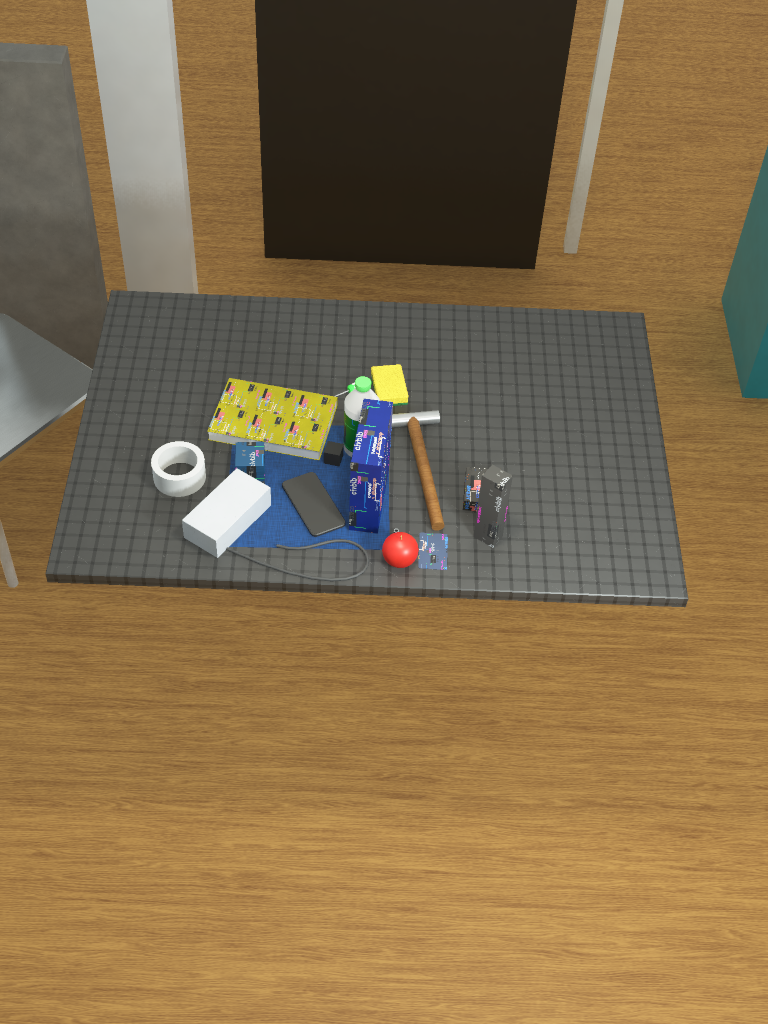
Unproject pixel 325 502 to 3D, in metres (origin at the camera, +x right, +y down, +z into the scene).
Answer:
(-0.113, -0.018, 2.577)

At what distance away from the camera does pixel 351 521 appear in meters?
2.525

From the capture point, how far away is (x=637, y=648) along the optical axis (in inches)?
136.92

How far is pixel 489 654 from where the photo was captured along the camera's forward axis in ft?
11.313

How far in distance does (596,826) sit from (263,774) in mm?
798

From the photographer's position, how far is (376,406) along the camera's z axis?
249.0 centimetres

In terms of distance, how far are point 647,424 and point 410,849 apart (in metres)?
1.125

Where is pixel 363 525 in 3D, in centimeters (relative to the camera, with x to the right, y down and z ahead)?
(-3.9, 2.6, 252.9)

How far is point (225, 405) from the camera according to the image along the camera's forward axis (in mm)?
2710

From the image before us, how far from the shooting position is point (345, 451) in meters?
2.674

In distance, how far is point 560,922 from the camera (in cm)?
299.1

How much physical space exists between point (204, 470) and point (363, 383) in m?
0.353

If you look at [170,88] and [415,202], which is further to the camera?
[415,202]

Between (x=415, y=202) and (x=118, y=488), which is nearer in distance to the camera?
(x=118, y=488)

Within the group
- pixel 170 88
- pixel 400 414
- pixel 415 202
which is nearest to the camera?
pixel 400 414

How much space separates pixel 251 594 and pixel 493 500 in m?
1.258

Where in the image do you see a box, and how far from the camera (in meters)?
(492, 505), 2.449 meters

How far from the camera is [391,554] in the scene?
2453 millimetres
